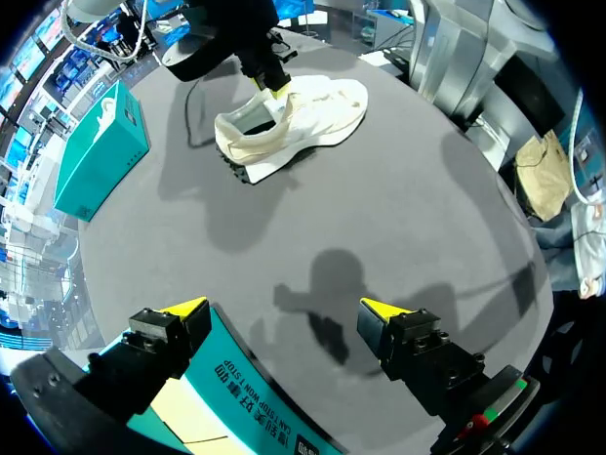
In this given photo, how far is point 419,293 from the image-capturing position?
0.860 ft

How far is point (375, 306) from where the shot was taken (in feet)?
0.310

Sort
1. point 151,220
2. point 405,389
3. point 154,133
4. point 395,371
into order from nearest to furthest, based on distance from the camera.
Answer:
point 395,371 → point 405,389 → point 151,220 → point 154,133

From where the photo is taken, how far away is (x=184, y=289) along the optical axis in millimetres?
287

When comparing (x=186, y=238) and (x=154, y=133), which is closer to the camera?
(x=186, y=238)

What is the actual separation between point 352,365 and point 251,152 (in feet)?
1.115

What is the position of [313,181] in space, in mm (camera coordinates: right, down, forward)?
(17, -73, 321)

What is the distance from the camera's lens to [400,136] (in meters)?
0.335

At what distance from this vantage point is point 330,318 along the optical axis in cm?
26.5

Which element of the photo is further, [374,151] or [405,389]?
[374,151]

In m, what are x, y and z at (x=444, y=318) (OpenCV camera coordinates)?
(0.225, 0.143, 0.246)

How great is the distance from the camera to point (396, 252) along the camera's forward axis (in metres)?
0.282

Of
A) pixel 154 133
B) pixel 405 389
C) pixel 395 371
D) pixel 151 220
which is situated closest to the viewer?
pixel 395 371

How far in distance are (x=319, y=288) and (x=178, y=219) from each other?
270 mm

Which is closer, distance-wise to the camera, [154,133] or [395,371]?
[395,371]

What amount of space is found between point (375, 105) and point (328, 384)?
0.509 m

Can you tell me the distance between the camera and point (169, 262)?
0.302 meters

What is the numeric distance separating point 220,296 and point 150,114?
578mm

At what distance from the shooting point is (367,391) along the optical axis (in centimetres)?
22.7

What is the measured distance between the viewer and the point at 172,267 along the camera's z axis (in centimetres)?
29.9

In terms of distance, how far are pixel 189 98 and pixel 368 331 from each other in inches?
24.58

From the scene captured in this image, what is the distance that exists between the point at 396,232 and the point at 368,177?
0.326ft

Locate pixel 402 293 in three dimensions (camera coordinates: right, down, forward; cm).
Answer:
(14.5, 9.5, 26.5)
